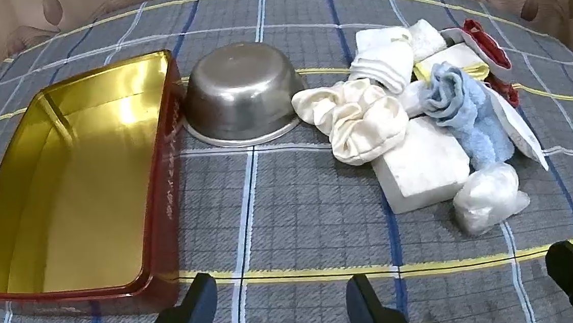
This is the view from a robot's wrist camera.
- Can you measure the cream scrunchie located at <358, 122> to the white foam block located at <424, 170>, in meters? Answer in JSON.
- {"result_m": 0.060}
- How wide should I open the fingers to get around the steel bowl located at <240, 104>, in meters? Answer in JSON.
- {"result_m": 0.097}
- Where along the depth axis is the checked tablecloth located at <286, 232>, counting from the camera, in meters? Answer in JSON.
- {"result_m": 0.216}
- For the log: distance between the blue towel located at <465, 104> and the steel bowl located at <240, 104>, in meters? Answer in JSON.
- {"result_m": 0.181}
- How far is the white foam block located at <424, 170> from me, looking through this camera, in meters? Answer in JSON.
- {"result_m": 0.207}
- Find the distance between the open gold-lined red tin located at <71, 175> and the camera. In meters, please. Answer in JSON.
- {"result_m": 0.254}
